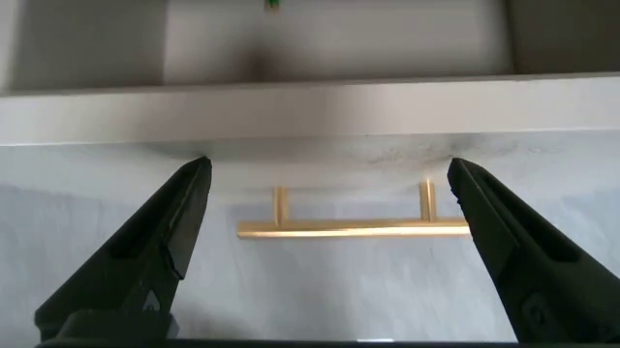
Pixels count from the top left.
- How far is the point at [295, 333] away from the point at [271, 280]?
[a] 0.5 inches
[b] 4.3 inches
[c] 1.0 inches
[d] 2.1 inches
- d
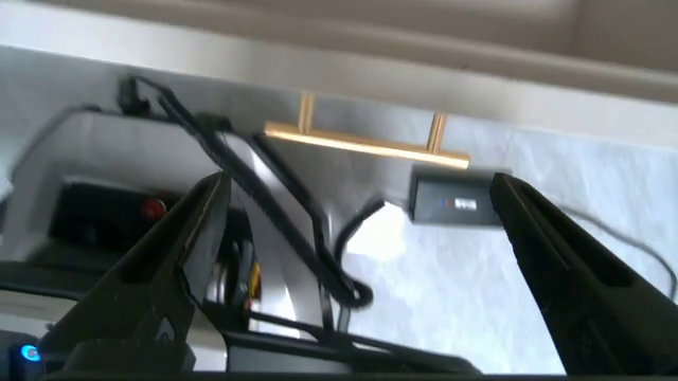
- How far is the point at [429, 169] away from the point at [384, 231]?
[a] 3.6 inches
[b] 6.6 inches
- b
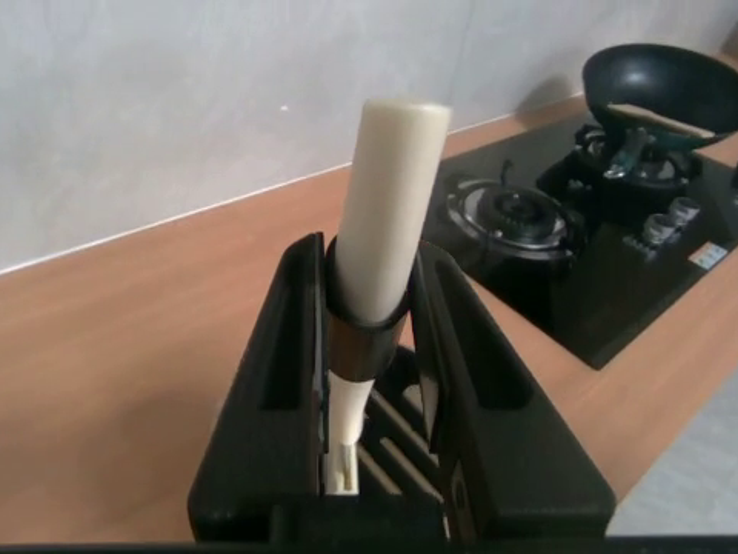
- How far is the point at [677, 160] away from the point at [69, 36]?
[a] 73.0 inches
[b] 33.7 inches
[c] 343.6 inches
[d] 158.4 inches
- b
